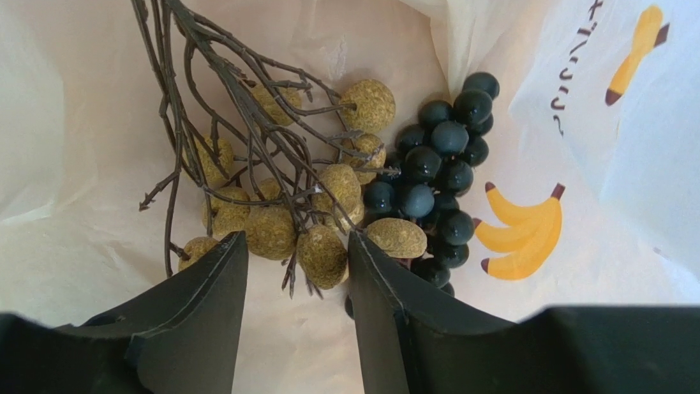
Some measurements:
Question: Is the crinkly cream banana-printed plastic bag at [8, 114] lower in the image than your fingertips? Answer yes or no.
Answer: No.

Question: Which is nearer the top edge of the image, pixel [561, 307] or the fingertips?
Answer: The fingertips.

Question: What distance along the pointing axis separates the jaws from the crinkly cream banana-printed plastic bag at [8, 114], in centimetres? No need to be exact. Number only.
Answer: 4

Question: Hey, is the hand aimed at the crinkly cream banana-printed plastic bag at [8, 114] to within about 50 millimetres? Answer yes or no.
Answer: No.

